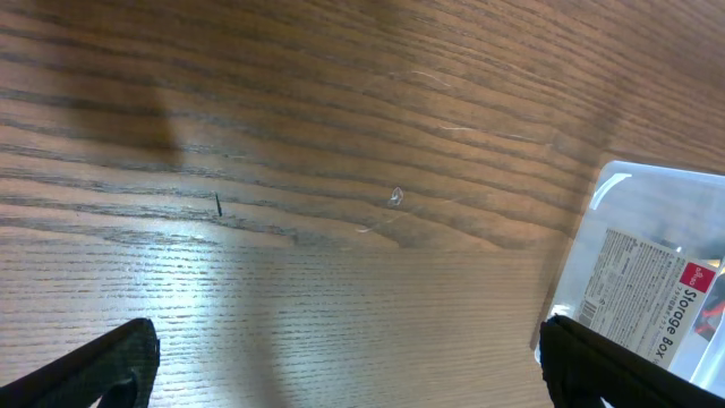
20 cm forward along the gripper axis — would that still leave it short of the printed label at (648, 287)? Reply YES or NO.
NO

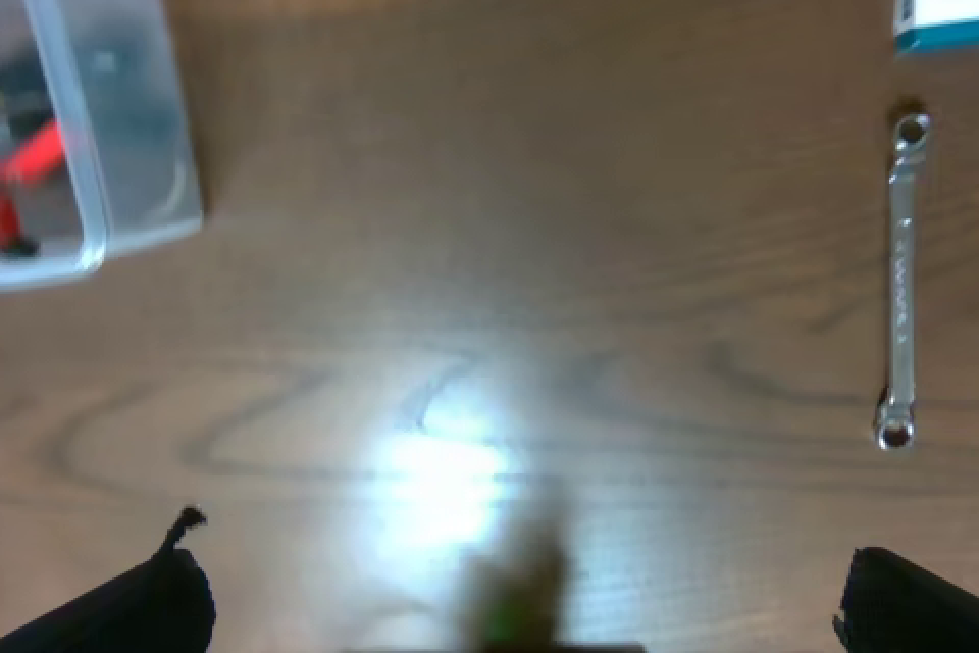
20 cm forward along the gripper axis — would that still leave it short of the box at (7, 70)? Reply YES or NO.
YES

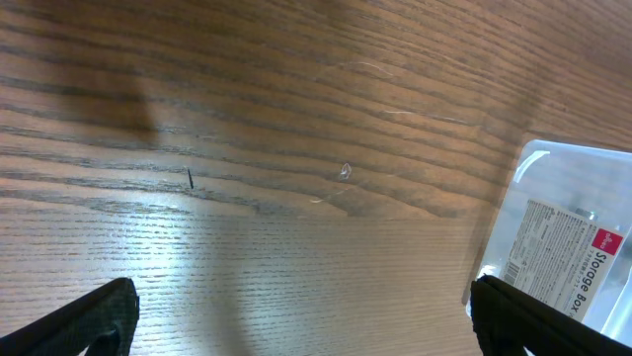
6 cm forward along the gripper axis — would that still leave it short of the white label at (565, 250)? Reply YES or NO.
YES

